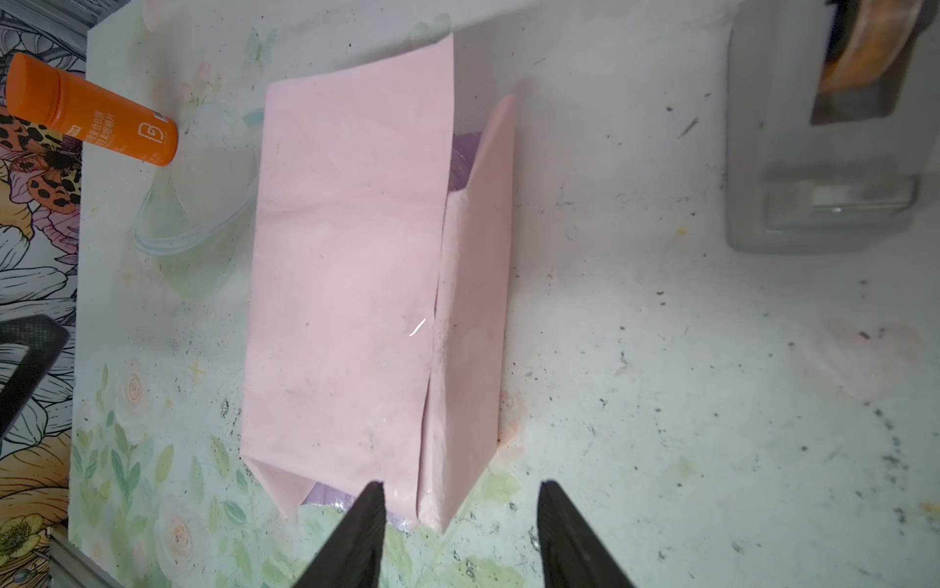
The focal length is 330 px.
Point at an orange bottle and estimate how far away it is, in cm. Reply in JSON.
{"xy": [96, 125], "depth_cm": 32.0}
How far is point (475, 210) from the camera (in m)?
0.149
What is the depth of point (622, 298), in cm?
18.3
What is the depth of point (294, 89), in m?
0.179
